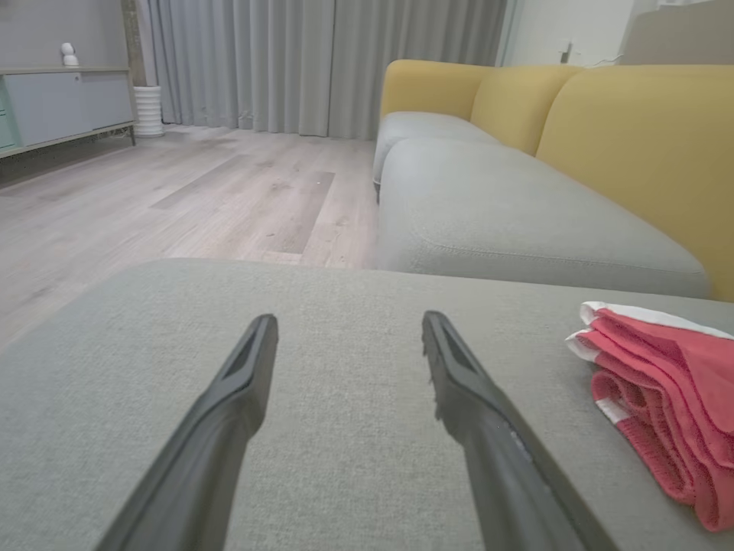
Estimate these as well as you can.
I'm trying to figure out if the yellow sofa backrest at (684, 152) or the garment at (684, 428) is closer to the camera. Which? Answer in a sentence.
That's the garment.
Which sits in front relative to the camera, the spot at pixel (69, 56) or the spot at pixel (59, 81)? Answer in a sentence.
It looks like the spot at pixel (59, 81) is nearer.
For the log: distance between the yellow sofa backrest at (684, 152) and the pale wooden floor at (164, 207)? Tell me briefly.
About 1.73 metres.
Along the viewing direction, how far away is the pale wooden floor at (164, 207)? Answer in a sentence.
The depth is 1.58 metres.
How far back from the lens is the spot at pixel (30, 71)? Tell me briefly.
Close to 1.67 metres.
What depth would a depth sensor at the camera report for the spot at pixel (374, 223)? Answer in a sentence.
That's 1.65 metres.
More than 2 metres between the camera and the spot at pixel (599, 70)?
No.
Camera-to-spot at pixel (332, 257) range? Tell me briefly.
1.31 metres from the camera.
